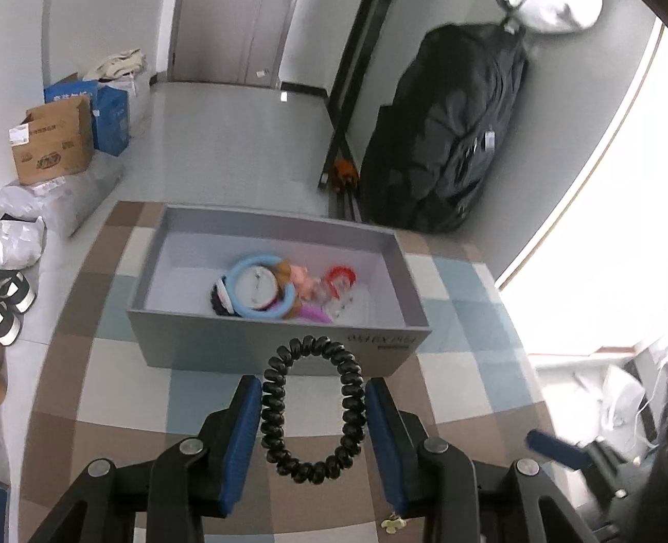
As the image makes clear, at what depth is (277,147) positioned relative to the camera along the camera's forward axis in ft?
4.51

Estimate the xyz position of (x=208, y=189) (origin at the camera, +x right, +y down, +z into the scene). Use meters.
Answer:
(-0.430, -0.297, 1.025)

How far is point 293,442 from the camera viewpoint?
0.575 feet

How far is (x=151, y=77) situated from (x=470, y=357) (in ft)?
8.28

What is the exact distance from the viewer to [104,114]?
819 mm

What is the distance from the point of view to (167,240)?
0.700 ft

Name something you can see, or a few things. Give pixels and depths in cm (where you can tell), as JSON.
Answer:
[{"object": "blue ring", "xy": [261, 287]}, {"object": "black backpack", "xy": [446, 133], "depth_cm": 43.9}, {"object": "grey box", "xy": [209, 342], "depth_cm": 16.5}, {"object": "black spiral hair tie", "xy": [312, 409]}]

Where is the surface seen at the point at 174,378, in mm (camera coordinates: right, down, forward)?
(-103, 68, 179)

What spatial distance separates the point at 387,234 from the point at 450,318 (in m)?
0.11

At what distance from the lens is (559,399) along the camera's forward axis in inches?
35.73

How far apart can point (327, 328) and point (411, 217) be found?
431mm

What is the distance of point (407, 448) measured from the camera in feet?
0.23

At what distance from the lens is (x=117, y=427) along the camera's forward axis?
0.466 feet

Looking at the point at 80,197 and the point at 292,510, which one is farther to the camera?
the point at 80,197

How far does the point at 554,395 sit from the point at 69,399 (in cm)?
131.8

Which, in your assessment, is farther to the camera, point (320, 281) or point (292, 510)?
point (320, 281)

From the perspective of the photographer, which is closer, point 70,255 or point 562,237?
point 562,237

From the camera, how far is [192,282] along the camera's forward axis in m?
0.23
